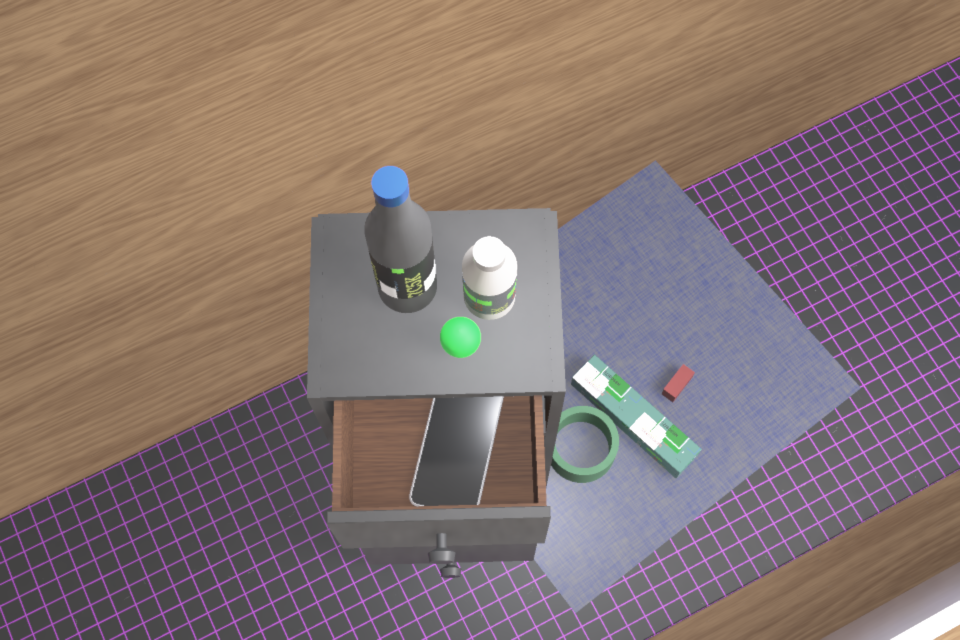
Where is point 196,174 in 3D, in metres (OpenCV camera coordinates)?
(-0.588, -0.302, 2.535)

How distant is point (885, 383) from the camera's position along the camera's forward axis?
5.565 ft

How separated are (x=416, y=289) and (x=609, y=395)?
560 millimetres

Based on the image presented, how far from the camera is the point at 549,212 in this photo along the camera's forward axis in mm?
1254

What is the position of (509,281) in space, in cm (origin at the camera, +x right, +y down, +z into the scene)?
(2.8, -3.6, 114.4)

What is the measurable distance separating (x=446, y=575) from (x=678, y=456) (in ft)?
1.15

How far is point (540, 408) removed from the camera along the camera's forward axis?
1226 mm

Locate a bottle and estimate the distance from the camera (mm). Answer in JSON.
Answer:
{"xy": [489, 278], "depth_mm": 1132}

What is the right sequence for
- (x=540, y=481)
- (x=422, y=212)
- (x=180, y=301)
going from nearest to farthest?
(x=422, y=212) < (x=540, y=481) < (x=180, y=301)

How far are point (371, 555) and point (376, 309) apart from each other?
0.44m

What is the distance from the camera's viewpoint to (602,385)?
1660 millimetres

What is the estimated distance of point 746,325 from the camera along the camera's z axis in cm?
172.6

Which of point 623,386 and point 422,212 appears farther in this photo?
point 623,386

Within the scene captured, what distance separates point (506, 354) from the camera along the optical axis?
1202 millimetres

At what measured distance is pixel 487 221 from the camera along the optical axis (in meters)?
1.25

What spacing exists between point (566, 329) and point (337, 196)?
3.053 feet

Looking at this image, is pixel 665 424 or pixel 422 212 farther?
pixel 665 424

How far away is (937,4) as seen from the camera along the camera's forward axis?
8.733 feet
